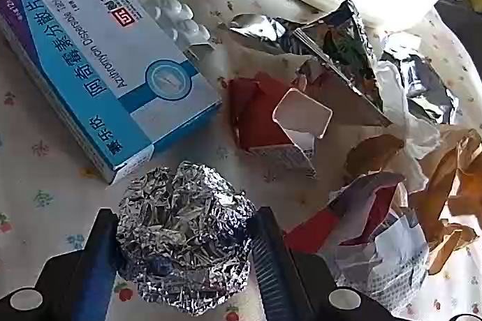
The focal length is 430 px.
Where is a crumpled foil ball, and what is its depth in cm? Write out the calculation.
Pixel: (183, 240)
Edge pixels: (117, 231), (247, 244)
Apparent size = √((247 − 117)² + (244 − 231)²) = 131 px
Actual size ≈ 3.5 cm
Distance = focal length × actual size / apparent size = 430 × 3.5 / 131 = 11.5 cm
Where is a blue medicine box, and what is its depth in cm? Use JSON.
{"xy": [107, 63], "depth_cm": 19.4}
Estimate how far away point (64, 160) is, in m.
0.188
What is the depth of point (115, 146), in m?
0.177
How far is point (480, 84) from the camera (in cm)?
37.9
